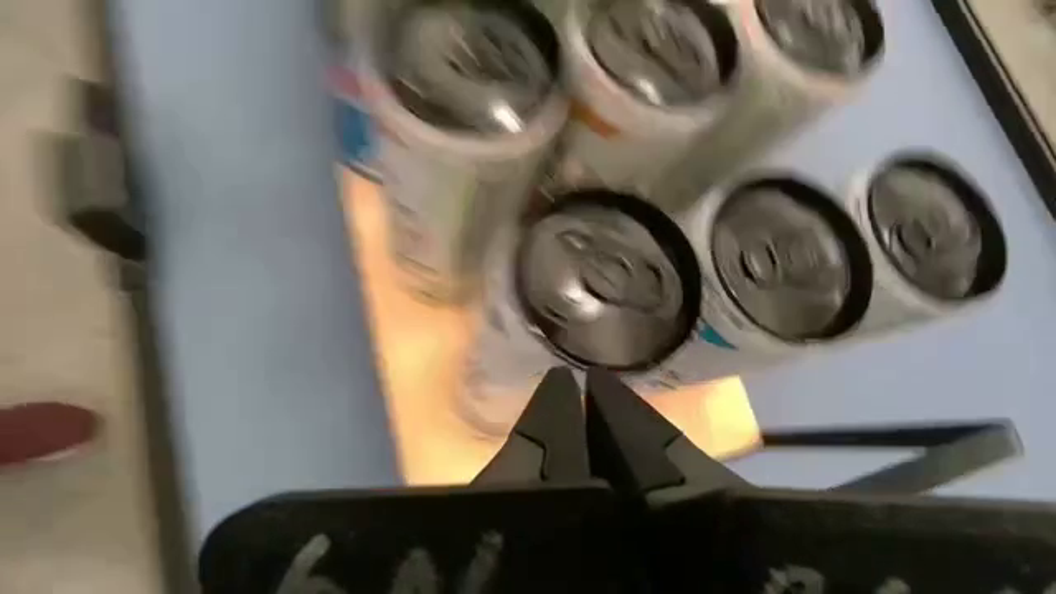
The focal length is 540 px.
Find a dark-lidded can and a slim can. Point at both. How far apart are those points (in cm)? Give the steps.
Dark-lidded can: pixel (786, 264), depth ≈ 15.8 cm
Slim can: pixel (459, 73), depth ≈ 14.8 cm
Offset across the image ≈ 10.9 cm
Depth offset = 15.8 − 14.8 = 1.0 cm
Distance = √(offset across the image² + depth offset²) = √(10.9² + 1.0²) = 10.9 cm
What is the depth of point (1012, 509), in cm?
3.6
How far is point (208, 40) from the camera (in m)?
0.33
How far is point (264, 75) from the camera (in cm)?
33.1
